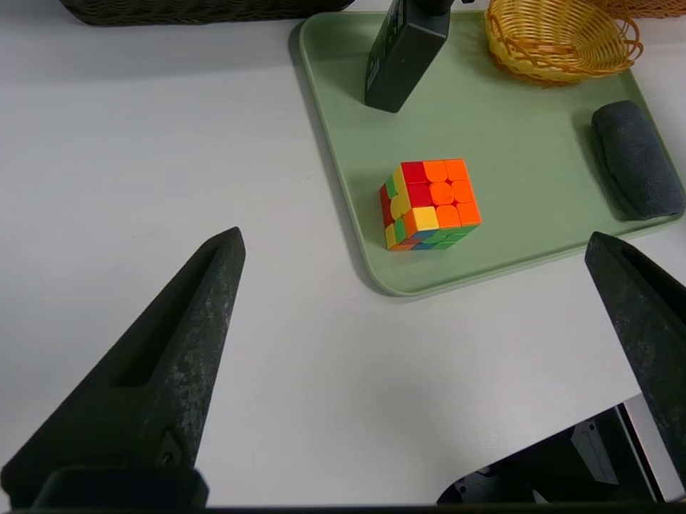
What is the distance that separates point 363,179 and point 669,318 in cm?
31.8

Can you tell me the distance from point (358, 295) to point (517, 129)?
0.24 metres

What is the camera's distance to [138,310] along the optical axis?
324 millimetres

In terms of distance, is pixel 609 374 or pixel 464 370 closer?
pixel 464 370

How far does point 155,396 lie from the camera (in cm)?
7.4

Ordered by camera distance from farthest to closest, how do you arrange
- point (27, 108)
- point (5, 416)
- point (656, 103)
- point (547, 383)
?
point (656, 103) > point (547, 383) > point (27, 108) > point (5, 416)

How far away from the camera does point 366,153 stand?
0.40 m

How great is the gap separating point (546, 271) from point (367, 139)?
0.20 metres

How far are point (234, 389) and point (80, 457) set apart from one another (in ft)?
0.88

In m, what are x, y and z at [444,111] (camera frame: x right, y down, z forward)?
(0.097, -0.139, 0.432)

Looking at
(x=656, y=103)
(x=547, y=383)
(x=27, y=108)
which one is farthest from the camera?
(x=656, y=103)

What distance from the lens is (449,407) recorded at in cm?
35.3

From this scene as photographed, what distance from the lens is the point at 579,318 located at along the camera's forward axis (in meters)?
0.40

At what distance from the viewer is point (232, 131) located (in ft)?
1.24

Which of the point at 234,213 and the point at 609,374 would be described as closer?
the point at 234,213

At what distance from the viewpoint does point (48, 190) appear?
334 mm

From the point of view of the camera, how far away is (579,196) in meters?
0.44

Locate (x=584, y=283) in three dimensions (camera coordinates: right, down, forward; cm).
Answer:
(22.8, 2.5, 41.5)

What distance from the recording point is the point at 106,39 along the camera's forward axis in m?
0.38

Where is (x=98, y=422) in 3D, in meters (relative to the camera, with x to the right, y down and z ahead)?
(-0.036, 0.024, 0.070)

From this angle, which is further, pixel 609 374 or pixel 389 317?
pixel 609 374

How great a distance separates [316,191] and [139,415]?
1.044ft

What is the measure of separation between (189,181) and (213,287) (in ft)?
0.91
